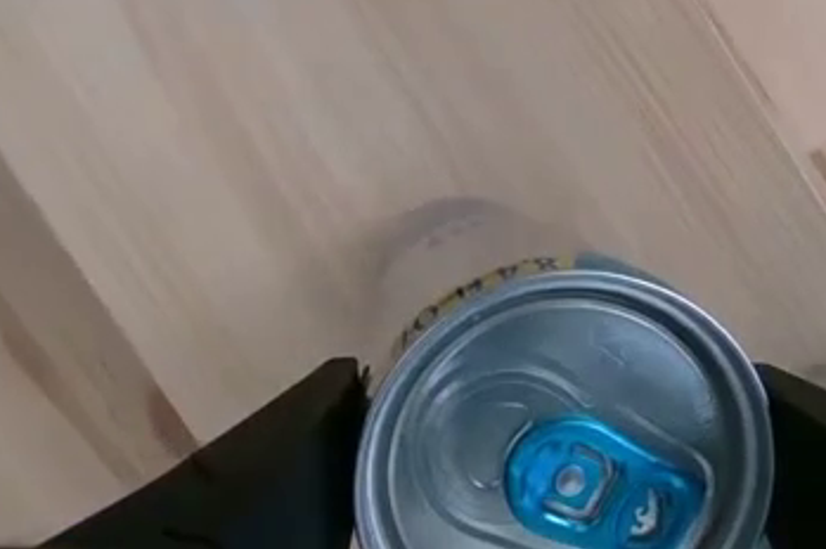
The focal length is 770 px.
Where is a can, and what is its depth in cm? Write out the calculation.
Location: (566, 476)
Opposite edges: (367, 424), (771, 474)
Apparent size = √((771 - 367)² + (474 - 424)²) = 407 px
True size ≈ 4.9 cm
Distance from the camera = focal length × true size / apparent size = 770 × 4.9 / 407 = 9.3 cm
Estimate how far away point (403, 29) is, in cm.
21.9
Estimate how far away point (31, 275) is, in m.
0.272
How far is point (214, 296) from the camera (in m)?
0.228
